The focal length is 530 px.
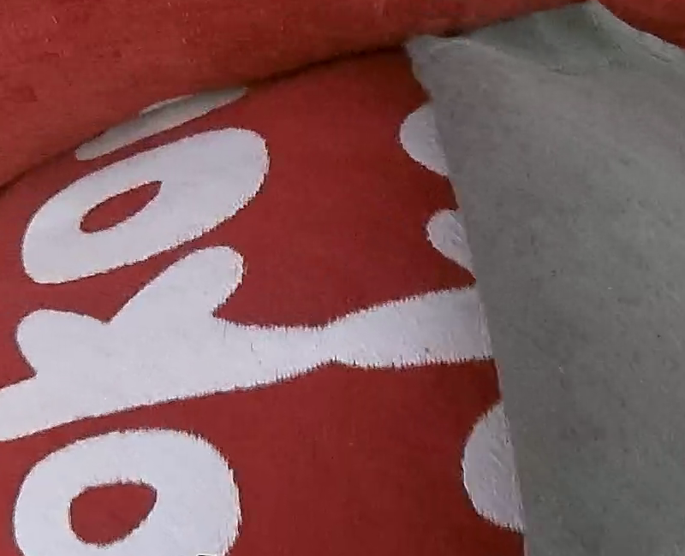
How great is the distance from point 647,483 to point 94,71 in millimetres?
247

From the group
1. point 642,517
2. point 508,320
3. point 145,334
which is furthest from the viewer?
point 145,334

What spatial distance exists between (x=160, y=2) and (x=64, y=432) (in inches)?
7.10

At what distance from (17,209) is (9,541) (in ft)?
0.605

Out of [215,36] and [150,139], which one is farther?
[150,139]

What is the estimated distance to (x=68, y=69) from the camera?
0.610ft

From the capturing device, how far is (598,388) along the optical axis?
0.134m

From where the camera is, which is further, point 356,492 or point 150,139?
point 150,139

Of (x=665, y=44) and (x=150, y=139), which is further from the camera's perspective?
(x=150, y=139)

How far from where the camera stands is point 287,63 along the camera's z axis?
229 millimetres

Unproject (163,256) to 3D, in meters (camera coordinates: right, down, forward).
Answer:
(-0.082, -0.013, 0.235)

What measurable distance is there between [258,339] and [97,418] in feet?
0.275

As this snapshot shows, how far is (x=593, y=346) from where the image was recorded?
0.456ft

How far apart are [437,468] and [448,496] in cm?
1.0

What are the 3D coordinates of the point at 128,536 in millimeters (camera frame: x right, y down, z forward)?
(-91, 96, 183)

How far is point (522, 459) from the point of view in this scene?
0.458ft

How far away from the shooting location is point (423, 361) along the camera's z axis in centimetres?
18.3

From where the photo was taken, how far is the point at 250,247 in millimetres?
224

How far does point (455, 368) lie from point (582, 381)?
51 mm

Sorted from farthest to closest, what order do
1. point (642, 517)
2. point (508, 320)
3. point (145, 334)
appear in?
point (145, 334), point (508, 320), point (642, 517)

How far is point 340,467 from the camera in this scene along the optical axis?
0.174m

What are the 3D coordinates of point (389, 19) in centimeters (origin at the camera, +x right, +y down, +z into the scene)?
(1.4, -10.8, 20.1)

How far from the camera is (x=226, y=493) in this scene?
0.587 feet
